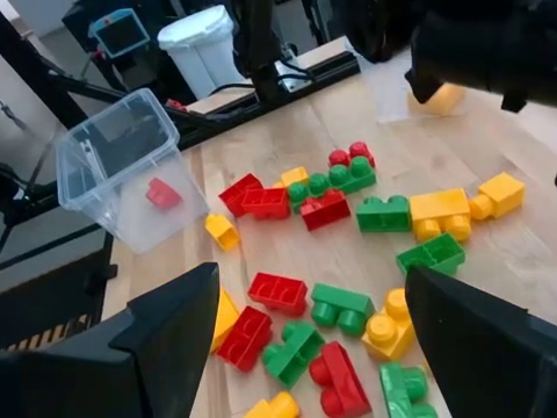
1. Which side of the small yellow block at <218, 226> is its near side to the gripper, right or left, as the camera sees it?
right
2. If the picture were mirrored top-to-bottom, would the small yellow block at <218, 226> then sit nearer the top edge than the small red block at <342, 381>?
no
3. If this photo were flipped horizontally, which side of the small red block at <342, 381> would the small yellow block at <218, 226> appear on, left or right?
right
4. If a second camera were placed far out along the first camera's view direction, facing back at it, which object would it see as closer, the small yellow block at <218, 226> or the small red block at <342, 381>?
the small yellow block
